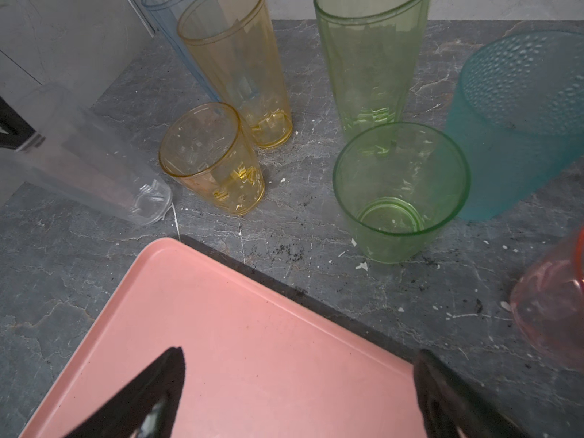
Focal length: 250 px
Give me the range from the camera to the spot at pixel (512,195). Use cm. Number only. 16.9
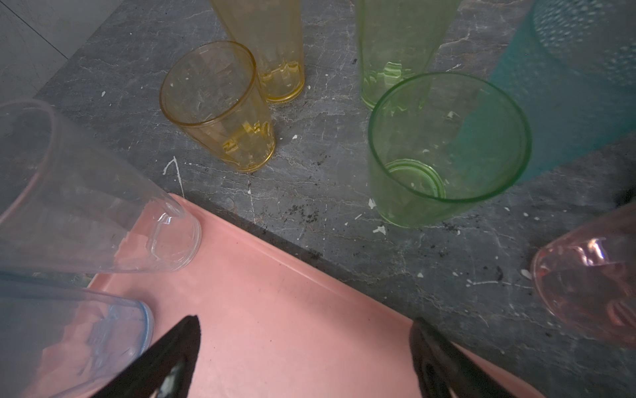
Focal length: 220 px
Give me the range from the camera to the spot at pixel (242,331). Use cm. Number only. 19.2
